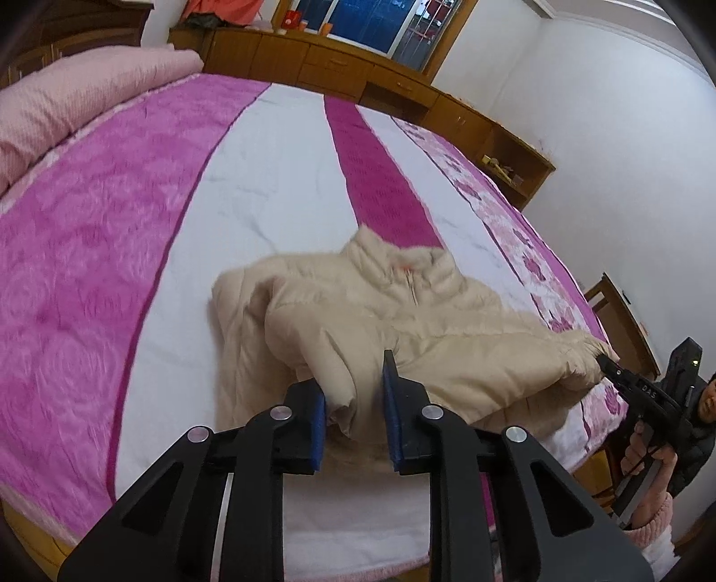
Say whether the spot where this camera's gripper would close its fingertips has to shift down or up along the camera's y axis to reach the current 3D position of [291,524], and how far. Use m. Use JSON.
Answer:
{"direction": "down", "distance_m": 0.137}

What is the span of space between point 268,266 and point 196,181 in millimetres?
259

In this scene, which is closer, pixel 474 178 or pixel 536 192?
pixel 474 178

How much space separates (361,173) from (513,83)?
2732 millimetres

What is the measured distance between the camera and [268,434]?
2.62 inches

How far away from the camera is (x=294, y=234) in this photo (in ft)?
1.25

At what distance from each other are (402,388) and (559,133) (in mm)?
2526

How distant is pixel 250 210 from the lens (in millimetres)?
383

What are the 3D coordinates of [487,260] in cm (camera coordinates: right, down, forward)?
(28.8, -7.2, 55.5)

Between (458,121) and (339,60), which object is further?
(458,121)

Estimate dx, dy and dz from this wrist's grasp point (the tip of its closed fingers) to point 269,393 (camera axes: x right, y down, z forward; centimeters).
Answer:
(-6.3, 3.8, 5.6)

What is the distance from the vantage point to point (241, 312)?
223mm

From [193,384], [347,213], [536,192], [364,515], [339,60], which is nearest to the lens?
[364,515]

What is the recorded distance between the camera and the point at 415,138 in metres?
1.12

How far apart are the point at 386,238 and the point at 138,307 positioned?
0.39 meters

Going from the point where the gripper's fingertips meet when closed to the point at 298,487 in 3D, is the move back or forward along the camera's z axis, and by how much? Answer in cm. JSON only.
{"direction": "forward", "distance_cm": 4.3}

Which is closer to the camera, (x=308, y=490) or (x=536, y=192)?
(x=308, y=490)

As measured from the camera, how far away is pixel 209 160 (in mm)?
430

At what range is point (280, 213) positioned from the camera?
40.3cm

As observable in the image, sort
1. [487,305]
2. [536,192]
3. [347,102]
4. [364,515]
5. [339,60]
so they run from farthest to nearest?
[536,192] → [339,60] → [347,102] → [487,305] → [364,515]

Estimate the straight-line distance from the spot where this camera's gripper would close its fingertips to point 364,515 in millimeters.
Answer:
149

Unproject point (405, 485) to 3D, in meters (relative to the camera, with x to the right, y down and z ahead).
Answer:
(0.042, 0.165, 0.193)

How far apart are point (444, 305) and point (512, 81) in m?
3.04

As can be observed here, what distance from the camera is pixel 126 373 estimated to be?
0.18 meters

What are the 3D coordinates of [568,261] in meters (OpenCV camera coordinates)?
(1.511, -0.231, 1.536)

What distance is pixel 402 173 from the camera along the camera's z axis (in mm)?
698
